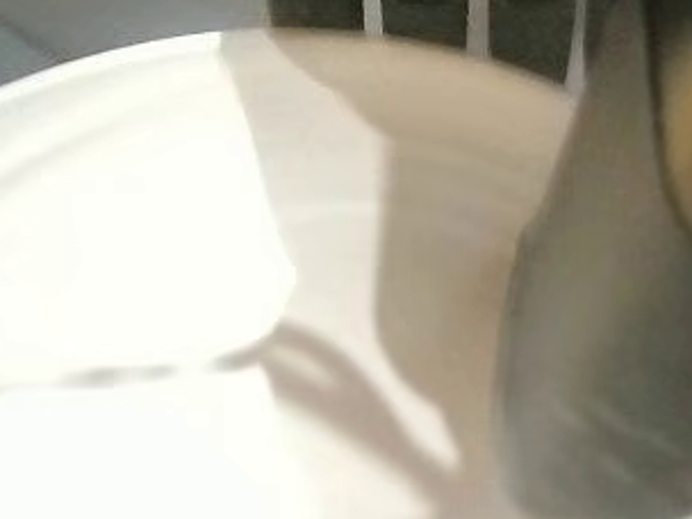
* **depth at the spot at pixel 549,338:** 7.9 cm.
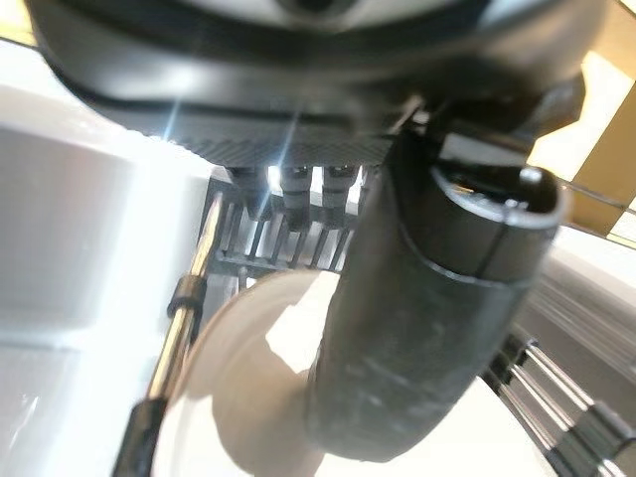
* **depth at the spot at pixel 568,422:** 14.4 cm.
